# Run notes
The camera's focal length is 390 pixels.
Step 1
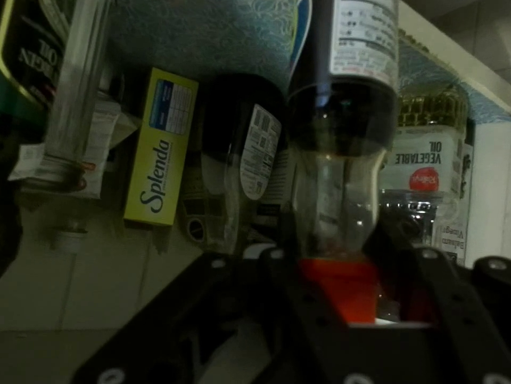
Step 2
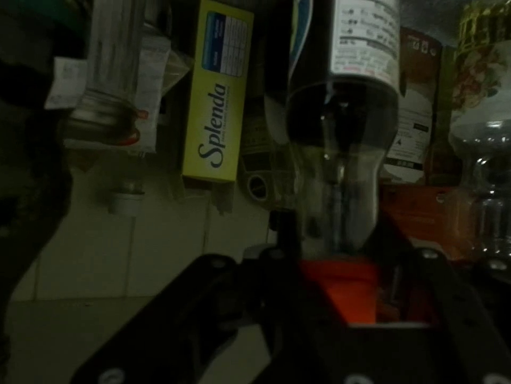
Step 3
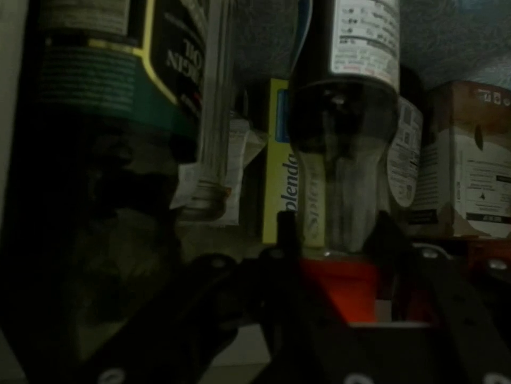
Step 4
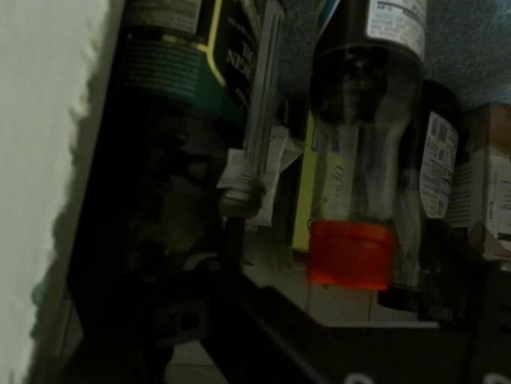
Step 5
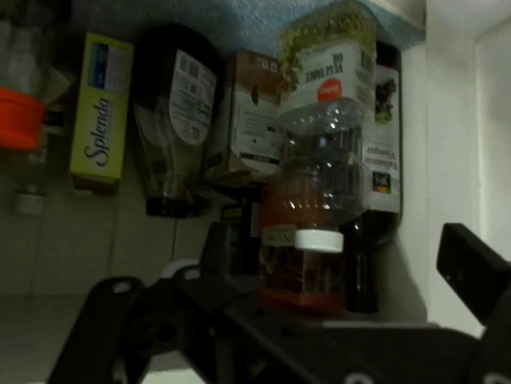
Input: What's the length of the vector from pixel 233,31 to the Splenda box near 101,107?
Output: As the crow flies, pixel 233,31 to the Splenda box near 101,107 is 15.3 cm.
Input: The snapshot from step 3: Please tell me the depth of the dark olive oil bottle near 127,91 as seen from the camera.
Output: The distance from the camera to the dark olive oil bottle near 127,91 comes out to 12.0 cm.
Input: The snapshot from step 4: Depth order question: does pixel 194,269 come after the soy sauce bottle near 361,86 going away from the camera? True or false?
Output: false
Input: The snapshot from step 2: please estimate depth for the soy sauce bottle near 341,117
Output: From the lens, the soy sauce bottle near 341,117 is about 14.2 cm away.
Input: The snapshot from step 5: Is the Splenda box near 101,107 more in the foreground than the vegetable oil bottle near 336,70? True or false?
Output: false
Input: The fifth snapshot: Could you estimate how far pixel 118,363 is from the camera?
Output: Pixel 118,363 sits 8.4 cm from the camera.
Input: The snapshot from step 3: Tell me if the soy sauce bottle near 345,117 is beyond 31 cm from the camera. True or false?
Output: false
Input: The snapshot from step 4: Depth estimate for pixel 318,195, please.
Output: The camera is separated from pixel 318,195 by 15.6 cm.
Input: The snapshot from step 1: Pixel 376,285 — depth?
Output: From where the picture was taken, pixel 376,285 is about 13.9 cm away.
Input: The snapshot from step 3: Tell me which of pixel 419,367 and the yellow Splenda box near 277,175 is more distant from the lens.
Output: Comparing how far pixel 419,367 and the yellow Splenda box near 277,175 are from the camera, the farther is the yellow Splenda box near 277,175.
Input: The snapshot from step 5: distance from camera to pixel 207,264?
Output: Pixel 207,264 is at a depth of 12.4 cm.
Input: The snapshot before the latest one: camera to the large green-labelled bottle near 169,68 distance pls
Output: The large green-labelled bottle near 169,68 lies at roughly 13.7 cm from the camera.
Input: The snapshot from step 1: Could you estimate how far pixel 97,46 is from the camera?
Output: The camera is separated from pixel 97,46 by 24.8 cm.
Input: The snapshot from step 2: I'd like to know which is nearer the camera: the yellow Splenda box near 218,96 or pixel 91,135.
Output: Of the yellow Splenda box near 218,96 and pixel 91,135, the camera is closer to pixel 91,135.
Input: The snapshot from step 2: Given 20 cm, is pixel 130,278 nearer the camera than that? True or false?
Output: false
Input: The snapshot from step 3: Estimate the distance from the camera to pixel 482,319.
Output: The depth of pixel 482,319 is 8.9 cm.
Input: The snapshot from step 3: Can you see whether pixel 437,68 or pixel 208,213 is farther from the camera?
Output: In terms of distance to the camera, between pixel 437,68 and pixel 208,213 the larger belongs to pixel 437,68.
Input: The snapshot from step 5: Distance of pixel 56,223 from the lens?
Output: The photo places pixel 56,223 at a depth of 45.0 cm.
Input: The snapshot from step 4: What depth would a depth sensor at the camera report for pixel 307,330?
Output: Looking through the camera, pixel 307,330 is about 8.5 cm away.
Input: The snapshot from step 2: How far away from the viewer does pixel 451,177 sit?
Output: The distance from the camera to pixel 451,177 is 36.7 cm.
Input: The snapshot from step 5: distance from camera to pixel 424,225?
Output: Pixel 424,225 is at a depth of 34.2 cm.
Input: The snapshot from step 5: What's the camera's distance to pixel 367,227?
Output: From where the picture was taken, pixel 367,227 is about 37.1 cm away.
